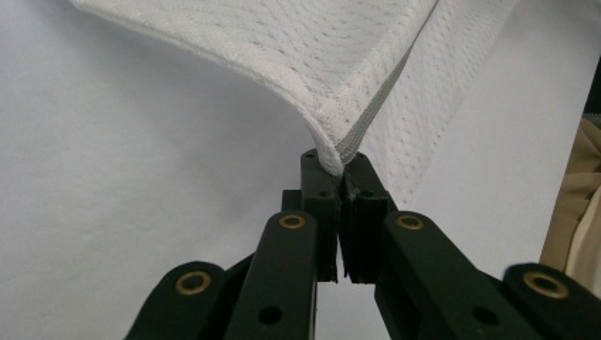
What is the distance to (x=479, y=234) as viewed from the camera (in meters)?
0.17

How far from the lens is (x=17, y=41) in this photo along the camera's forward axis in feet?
0.36

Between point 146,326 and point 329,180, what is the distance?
0.06 meters

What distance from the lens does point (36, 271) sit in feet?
0.32

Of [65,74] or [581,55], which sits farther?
[581,55]

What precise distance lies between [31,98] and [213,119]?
62mm

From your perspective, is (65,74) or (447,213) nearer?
(65,74)

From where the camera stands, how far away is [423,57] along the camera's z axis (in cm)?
18.6

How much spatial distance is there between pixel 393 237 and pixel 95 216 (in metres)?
0.10

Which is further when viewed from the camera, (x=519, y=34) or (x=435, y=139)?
(x=519, y=34)

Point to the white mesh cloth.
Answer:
[319, 64]

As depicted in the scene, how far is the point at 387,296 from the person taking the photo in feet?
0.24

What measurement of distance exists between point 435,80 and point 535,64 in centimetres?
12.1

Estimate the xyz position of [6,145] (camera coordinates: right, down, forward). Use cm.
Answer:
(-9.8, -0.8, 10.2)

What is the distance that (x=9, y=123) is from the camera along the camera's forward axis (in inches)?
4.07

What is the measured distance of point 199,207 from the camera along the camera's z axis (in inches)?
4.68

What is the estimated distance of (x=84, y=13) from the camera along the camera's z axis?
12.2 centimetres

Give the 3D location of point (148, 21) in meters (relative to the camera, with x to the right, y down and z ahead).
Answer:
(-0.056, -0.054, 0.112)
